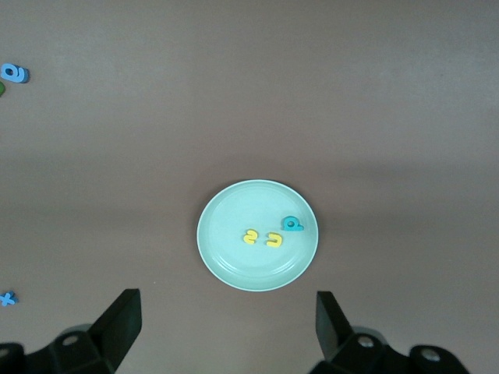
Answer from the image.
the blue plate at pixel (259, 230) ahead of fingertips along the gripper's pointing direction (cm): 34.2
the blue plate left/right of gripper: right
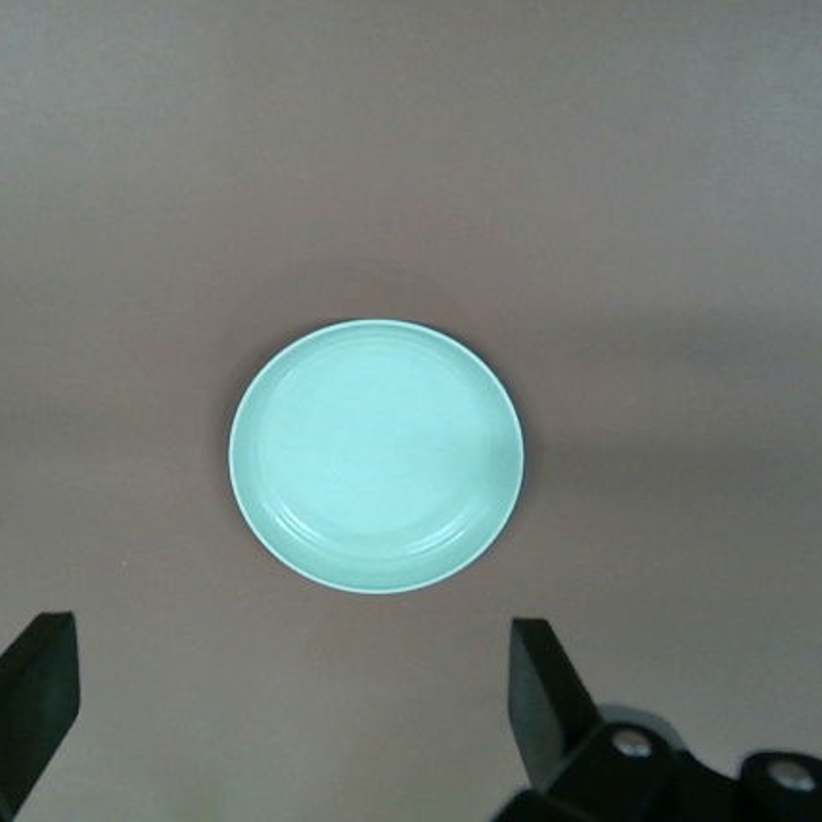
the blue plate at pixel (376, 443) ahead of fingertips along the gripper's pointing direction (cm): 35.1
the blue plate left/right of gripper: right
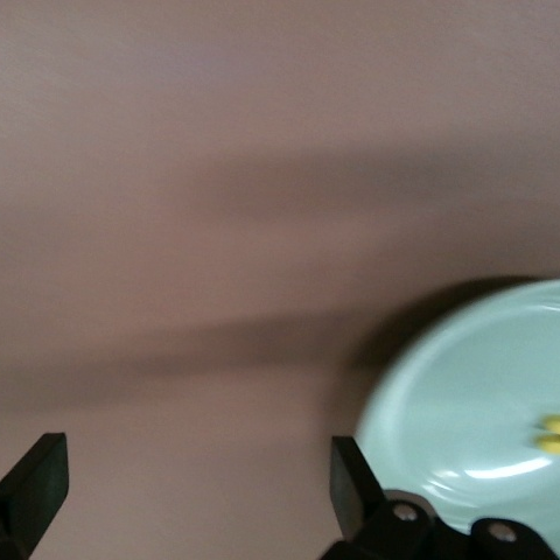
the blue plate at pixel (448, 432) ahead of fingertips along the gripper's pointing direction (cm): 9.7
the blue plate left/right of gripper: right
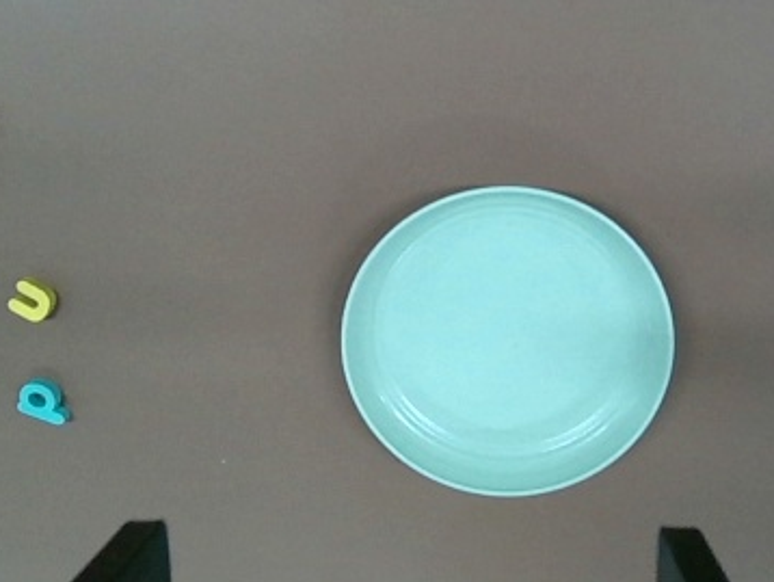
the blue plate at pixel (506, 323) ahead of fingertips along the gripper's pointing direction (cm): 35.0
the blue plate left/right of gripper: right
